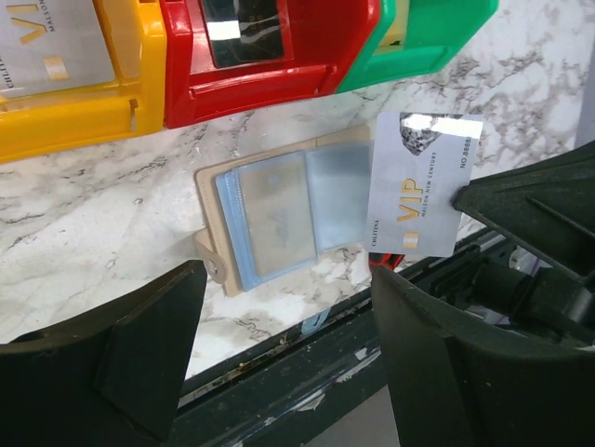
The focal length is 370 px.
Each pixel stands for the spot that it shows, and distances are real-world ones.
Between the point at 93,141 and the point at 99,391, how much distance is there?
14.6 cm

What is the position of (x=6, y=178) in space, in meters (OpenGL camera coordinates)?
(-0.156, 0.026, -0.191)

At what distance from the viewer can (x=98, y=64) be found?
194 mm

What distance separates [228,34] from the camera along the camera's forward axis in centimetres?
23.0

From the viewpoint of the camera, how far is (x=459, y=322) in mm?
86

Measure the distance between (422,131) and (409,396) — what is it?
141mm

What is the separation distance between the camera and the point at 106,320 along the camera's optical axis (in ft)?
0.28

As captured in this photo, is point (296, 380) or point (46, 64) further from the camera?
point (296, 380)

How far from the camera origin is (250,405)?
338 mm

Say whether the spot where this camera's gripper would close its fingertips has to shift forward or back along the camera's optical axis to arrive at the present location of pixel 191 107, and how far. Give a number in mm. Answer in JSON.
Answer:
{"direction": "forward", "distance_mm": 43}

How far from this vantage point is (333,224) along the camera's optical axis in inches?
12.74

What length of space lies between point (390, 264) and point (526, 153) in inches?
11.78

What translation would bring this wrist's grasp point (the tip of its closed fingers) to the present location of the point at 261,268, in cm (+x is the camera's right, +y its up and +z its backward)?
(-2.4, -1.3, -14.0)

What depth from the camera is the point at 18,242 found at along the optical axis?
20.1 cm

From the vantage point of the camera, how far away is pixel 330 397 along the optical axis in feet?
1.30

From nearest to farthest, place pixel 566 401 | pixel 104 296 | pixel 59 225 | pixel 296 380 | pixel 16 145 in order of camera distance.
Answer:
pixel 566 401 → pixel 16 145 → pixel 59 225 → pixel 104 296 → pixel 296 380

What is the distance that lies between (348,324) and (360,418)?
0.14 meters

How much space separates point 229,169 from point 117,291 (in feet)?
0.36

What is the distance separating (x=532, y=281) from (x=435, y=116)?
352mm

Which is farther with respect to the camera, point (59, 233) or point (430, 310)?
point (59, 233)

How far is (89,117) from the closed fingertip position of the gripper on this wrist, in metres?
0.12

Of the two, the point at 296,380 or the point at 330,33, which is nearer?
the point at 330,33

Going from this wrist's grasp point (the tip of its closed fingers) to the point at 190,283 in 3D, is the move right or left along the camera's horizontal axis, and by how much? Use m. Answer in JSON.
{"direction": "left", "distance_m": 0.033}

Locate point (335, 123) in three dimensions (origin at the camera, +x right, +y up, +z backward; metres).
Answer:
(0.029, 0.087, -0.304)

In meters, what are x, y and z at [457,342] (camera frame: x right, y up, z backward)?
(0.031, -0.023, -0.072)

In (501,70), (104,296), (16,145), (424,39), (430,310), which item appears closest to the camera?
(430,310)

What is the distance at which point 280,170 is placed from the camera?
280mm
